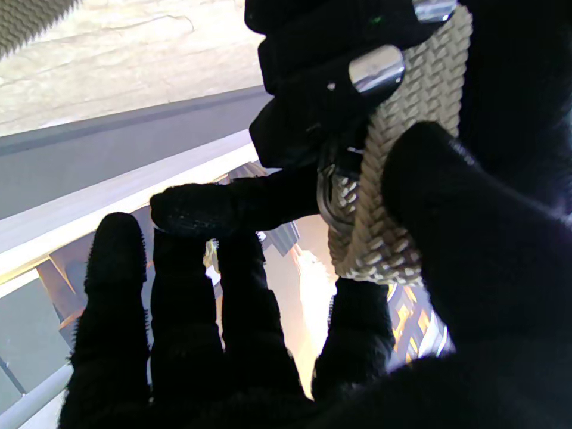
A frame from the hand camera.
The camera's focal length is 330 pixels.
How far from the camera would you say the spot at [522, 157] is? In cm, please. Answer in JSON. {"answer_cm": 11.1}
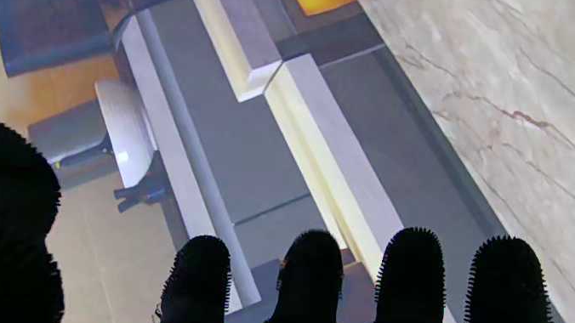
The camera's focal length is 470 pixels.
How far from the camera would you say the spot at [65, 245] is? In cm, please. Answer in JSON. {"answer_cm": 46.0}
